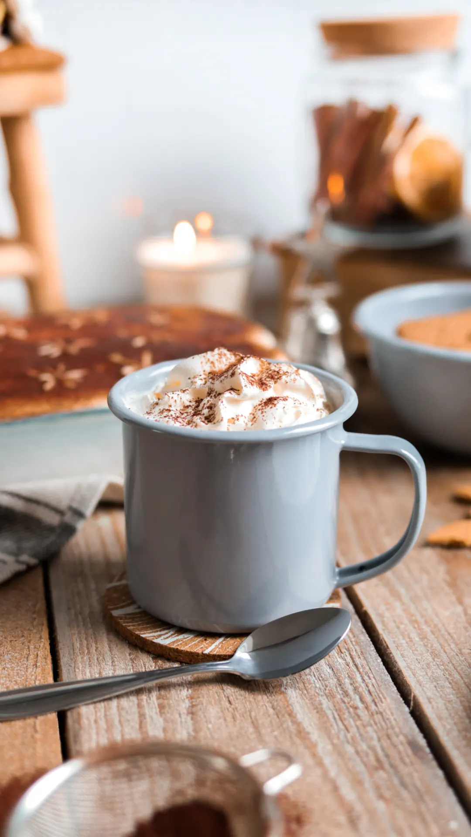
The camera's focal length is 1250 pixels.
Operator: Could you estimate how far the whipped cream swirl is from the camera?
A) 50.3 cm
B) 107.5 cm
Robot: A) 50.3 cm
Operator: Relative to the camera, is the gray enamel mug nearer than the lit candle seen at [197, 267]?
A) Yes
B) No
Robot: A) Yes
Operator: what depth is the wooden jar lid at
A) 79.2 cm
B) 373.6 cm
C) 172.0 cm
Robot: A) 79.2 cm
